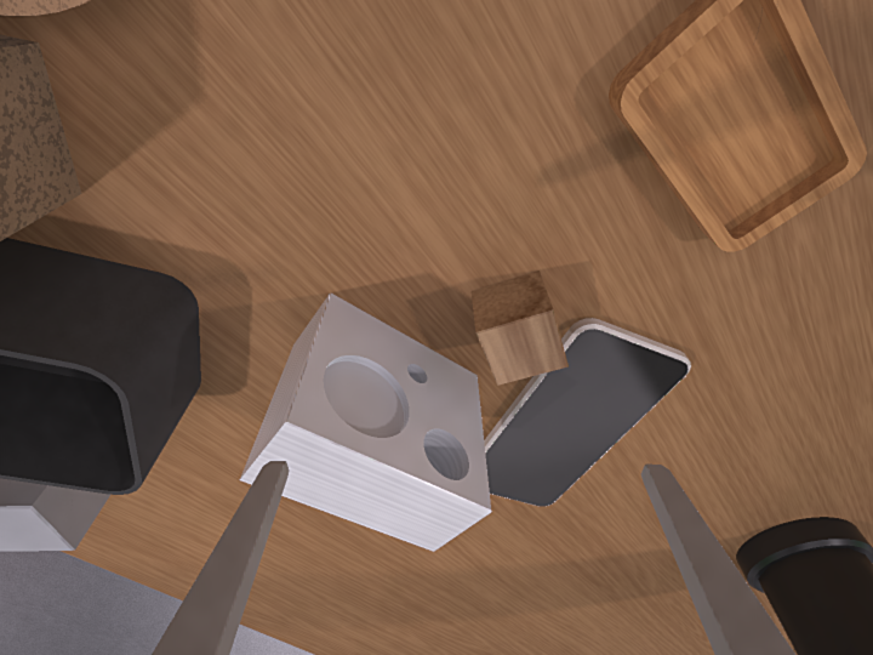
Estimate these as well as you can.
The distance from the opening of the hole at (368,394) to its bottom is 0.2 inches.
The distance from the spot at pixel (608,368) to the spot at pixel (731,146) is 4.5 inches.
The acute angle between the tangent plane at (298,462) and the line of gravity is 90 degrees.
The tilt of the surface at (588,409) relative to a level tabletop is 0 degrees.
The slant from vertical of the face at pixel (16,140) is 0 degrees.
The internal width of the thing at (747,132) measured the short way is 1.8 inches.
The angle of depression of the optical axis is 53 degrees.
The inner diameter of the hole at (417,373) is 0.5 inches.
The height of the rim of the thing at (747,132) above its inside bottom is 0.3 inches.
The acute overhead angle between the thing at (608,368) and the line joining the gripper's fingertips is 67 degrees.
